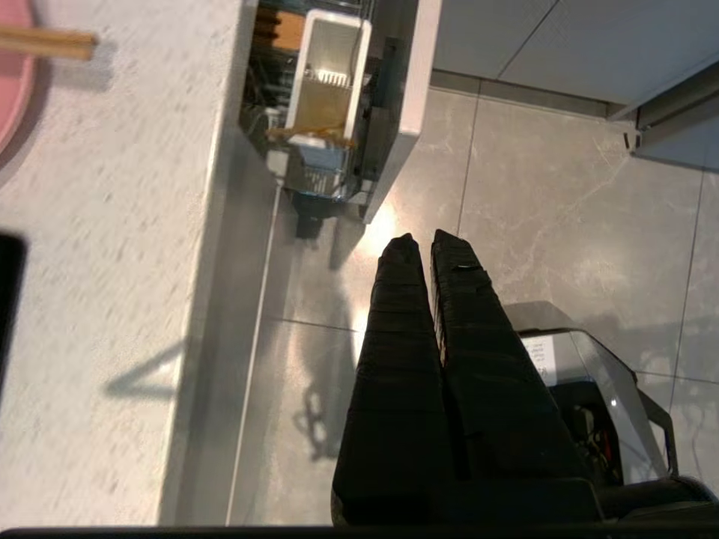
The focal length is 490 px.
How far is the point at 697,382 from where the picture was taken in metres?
1.17

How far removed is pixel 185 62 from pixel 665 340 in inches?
49.40

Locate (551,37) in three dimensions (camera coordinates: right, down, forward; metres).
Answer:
(0.337, -0.408, 0.847)

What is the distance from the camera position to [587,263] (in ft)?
3.80

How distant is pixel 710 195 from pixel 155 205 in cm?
131.6

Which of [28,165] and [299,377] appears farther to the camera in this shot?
[299,377]

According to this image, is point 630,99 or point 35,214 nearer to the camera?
point 35,214

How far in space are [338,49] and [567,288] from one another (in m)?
0.83

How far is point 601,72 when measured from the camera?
0.94m

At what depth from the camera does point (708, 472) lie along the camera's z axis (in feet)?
3.85

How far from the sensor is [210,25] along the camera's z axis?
30.0 centimetres

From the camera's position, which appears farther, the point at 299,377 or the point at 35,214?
the point at 299,377

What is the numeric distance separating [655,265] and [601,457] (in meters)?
0.50

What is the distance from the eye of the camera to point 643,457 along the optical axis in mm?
915

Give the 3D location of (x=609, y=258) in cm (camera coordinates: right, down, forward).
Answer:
(60.4, -2.6, 115.8)

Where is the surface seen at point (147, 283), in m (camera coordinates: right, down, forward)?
(-0.126, 0.008, 0.293)

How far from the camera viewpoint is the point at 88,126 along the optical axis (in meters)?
0.29

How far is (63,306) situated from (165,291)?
0.06m

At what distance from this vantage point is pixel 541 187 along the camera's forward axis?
1149 millimetres

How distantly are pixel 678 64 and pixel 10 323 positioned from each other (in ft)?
3.46

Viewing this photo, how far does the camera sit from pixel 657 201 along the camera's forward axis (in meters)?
1.16
